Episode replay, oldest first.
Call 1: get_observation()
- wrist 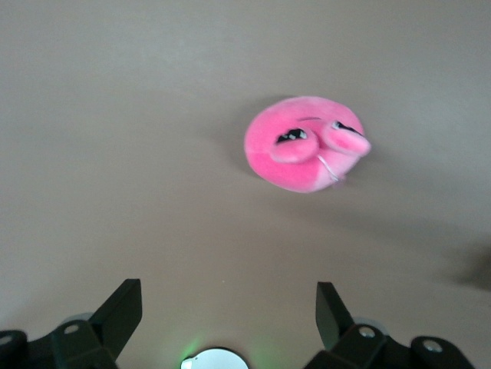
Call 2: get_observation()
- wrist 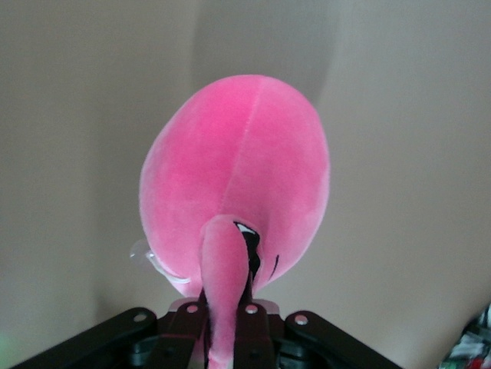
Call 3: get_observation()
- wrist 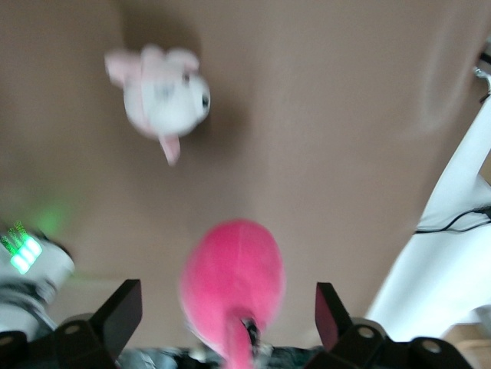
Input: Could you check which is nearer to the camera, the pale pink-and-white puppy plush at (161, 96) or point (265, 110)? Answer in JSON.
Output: {"value": "pale pink-and-white puppy plush at (161, 96)"}
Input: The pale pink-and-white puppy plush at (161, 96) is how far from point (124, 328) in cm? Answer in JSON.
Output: {"value_cm": 32.9}
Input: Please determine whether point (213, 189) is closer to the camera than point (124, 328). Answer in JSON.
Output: {"value": false}
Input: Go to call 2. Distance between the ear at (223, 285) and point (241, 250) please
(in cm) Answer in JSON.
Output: {"value_cm": 2.0}
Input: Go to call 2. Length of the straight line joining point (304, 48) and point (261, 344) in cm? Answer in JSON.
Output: {"value_cm": 31.9}
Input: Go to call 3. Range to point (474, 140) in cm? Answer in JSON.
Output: {"value_cm": 59.9}
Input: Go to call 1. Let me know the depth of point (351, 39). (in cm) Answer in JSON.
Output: {"value_cm": 49.0}
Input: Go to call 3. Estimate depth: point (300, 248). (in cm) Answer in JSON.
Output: {"value_cm": 82.8}
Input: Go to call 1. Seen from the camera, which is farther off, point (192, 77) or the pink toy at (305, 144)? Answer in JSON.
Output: {"value": "point (192, 77)"}
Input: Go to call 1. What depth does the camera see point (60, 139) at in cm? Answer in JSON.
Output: {"value_cm": 57.5}
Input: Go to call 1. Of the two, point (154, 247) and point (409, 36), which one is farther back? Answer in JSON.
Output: {"value": "point (154, 247)"}
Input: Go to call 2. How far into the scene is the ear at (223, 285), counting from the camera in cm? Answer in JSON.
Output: {"value_cm": 12.9}
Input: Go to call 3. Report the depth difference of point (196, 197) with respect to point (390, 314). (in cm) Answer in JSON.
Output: {"value_cm": -39.8}
